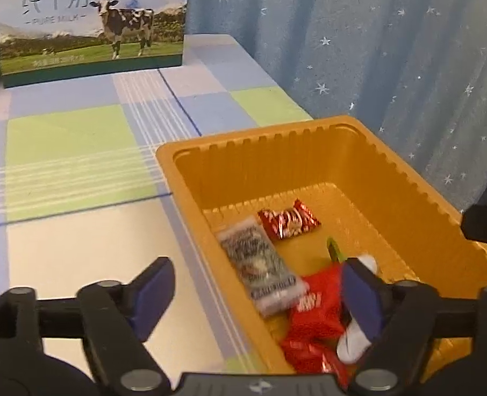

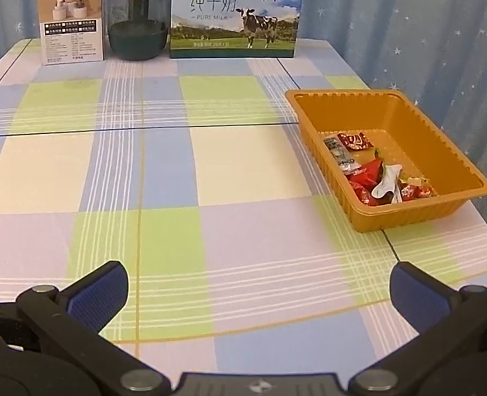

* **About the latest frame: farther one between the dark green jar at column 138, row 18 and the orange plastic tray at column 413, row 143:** The dark green jar
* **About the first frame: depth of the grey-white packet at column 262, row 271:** 30.1 centimeters
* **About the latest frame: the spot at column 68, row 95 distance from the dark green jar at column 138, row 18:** 23.5 centimeters
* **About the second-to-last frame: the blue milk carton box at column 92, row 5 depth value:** 47.0 centimeters
